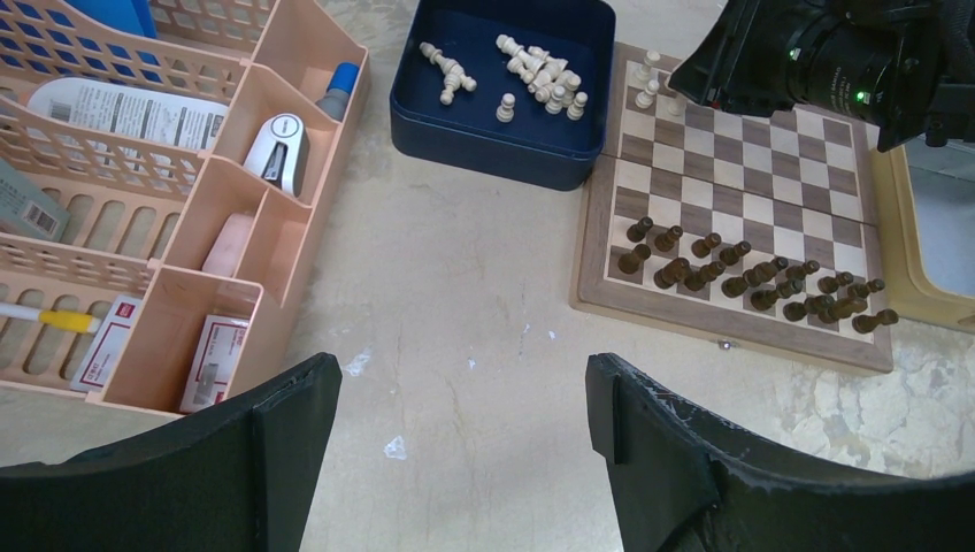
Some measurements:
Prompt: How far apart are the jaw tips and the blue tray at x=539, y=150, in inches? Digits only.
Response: 11.7

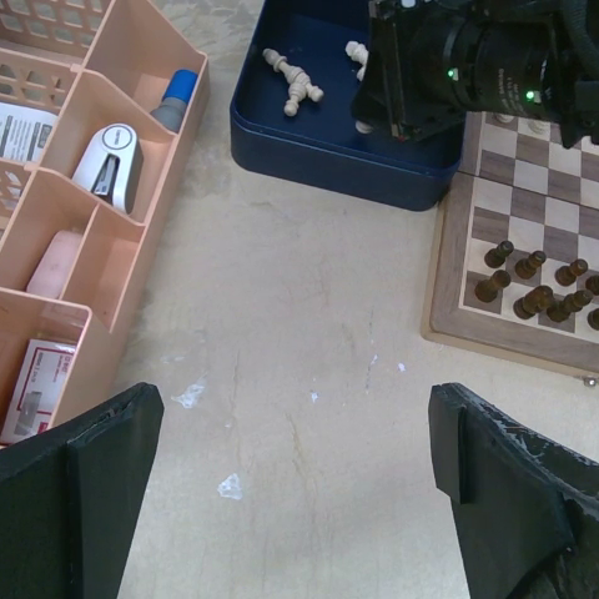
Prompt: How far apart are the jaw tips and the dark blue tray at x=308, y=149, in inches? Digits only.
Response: 11.6

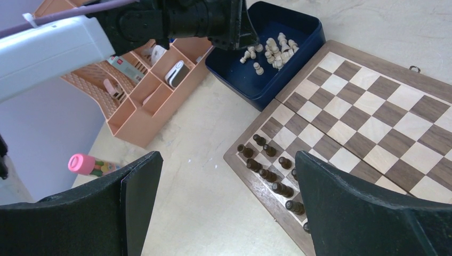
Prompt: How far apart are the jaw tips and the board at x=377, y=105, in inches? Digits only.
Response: 11.1

